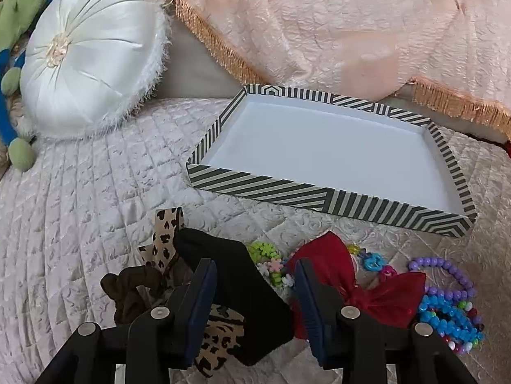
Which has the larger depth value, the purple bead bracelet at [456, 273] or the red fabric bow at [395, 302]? the purple bead bracelet
